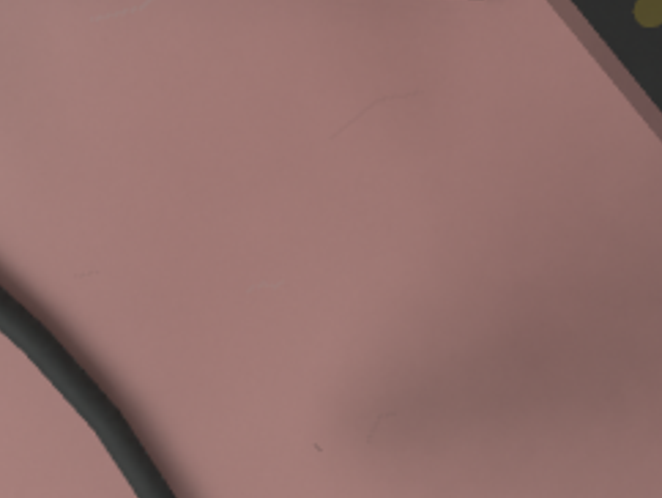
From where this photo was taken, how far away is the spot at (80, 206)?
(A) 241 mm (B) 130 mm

B

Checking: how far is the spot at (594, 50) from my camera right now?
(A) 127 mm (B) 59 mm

A

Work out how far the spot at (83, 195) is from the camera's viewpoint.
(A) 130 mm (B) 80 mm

A

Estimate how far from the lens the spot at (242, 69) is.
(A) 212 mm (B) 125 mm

B

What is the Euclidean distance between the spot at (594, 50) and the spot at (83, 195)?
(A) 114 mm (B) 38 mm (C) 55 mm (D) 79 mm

C

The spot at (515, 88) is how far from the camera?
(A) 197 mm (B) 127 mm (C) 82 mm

B

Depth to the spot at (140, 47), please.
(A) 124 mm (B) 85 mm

A

